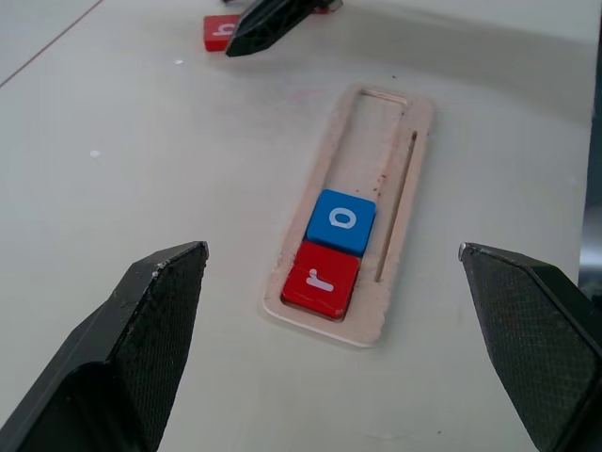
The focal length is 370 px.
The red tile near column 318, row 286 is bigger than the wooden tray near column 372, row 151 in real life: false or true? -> false
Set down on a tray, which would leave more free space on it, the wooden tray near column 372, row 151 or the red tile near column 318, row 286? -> the red tile
